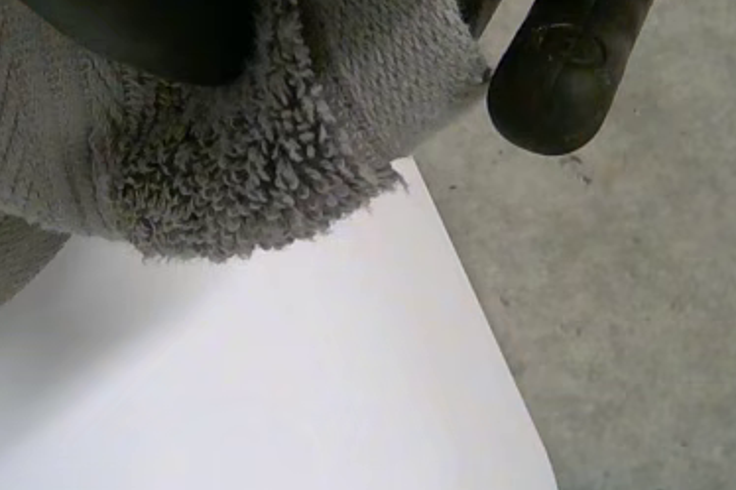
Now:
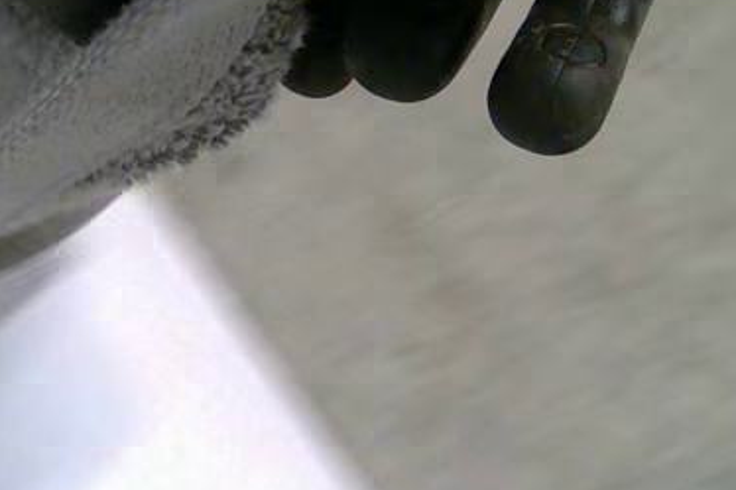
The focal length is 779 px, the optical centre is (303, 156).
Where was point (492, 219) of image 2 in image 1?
[703, 31]
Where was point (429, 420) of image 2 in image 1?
[575, 242]
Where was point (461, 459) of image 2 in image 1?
[600, 289]
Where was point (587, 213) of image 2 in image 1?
out of view
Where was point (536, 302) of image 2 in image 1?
[731, 133]
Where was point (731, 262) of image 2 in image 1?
out of view
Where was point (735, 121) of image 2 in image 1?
out of view
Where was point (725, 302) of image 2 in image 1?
out of view
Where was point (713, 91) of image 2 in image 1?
out of view
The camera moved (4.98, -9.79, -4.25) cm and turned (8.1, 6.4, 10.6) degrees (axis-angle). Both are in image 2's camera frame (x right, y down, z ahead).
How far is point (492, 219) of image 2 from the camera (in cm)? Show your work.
Same point in image 1: (703, 31)
Lens distortion: small
With the camera's turn undone = (703, 31) rotated by (-8.1, -6.4, -10.6) degrees = (575, 86)
Shift in y = 86 − 219 = -133 px
Pixels from centre = 86 − 156 = -70 px
Depth = (focal length × move down − pixels from centre × move ahead) ÷ shift = (779 × (-9.79) − (-70) × (-4.25)) ÷ (-133) = (-7626.41 − 297.5) ÷ (-133) = -7923.91 ÷ (-133) = 59.6 cm
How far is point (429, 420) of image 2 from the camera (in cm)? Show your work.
Same point in image 1: (575, 242)
Lens distortion: small
With the camera's turn undone = (575, 242) rotated by (-8.1, -6.4, -10.6) degrees = (507, 307)
Shift in y = 307 − 420 = -113 px
Pixels from centre = 307 − 156 = 151 px
Depth = (focal length × move down − pixels from centre × move ahead) ÷ shift = (779 × (-9.79) − 151 × (-4.25)) ÷ (-113) = (-7626.41 − (-641.75)) ÷ (-113) = -6984.66 ÷ (-113) = 61.8 cm
